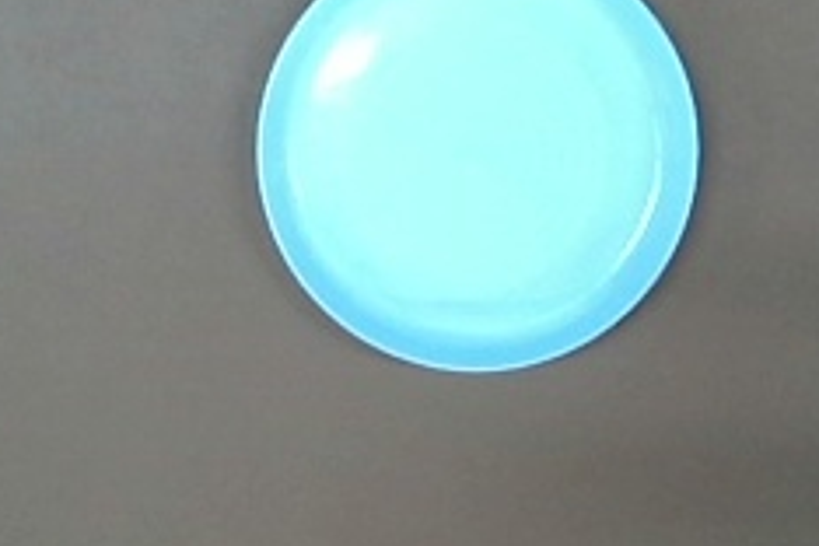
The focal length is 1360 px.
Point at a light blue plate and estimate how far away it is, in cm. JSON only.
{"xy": [477, 131], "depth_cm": 58.6}
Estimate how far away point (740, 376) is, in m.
0.602
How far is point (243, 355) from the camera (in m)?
0.603
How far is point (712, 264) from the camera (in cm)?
59.6
